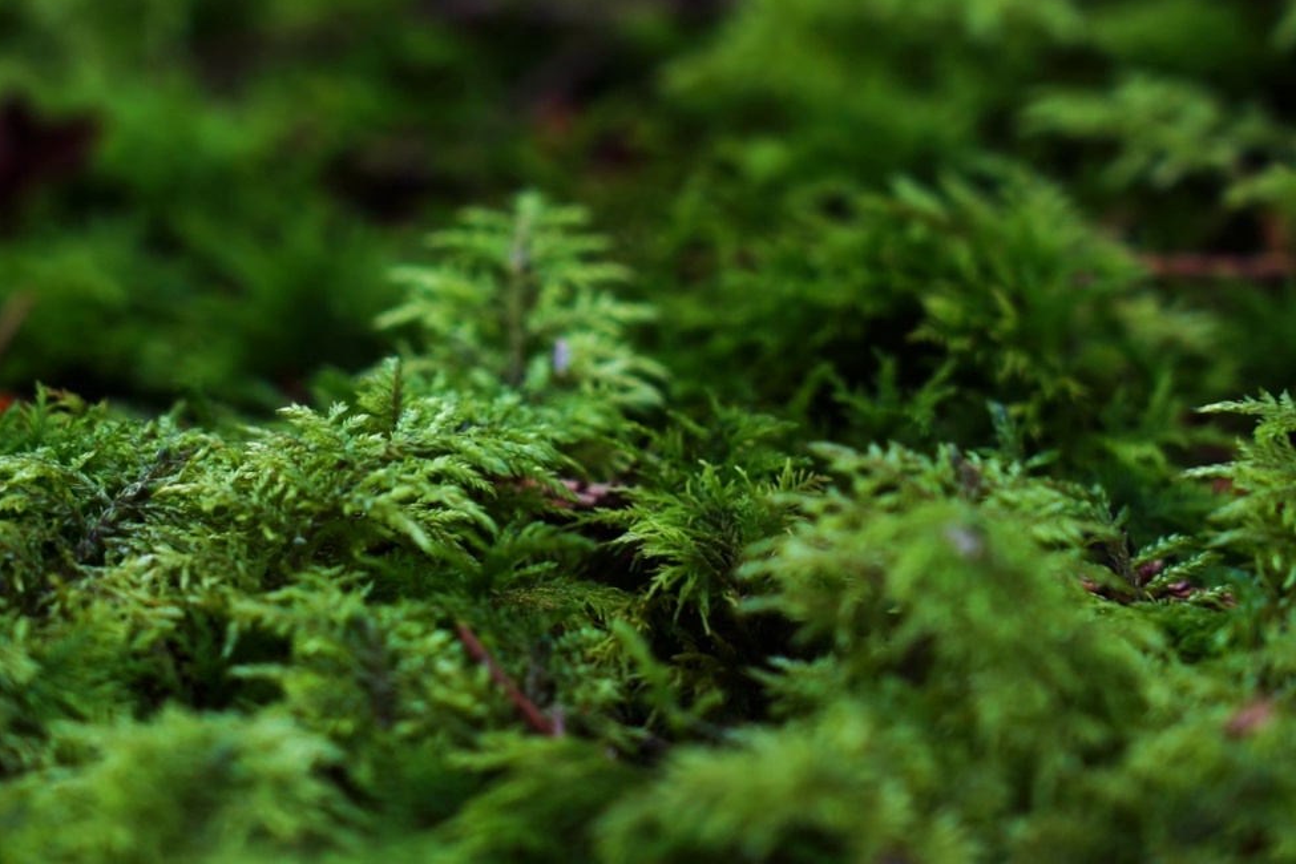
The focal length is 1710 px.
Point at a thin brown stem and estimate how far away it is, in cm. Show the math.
Position in the image: (511, 686)
Edges: (457, 622), (556, 737)
Apparent span = sqrt((556 - 457)^2 + (737 - 622)^2) = 152 px
Real span: about 1.2 cm
Depth = focal length * real span / apparent span = 1710 * 1.2 / 152 = 13.5 cm
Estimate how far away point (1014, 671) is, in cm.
12.0
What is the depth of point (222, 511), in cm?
14.5
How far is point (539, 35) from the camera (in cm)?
28.3
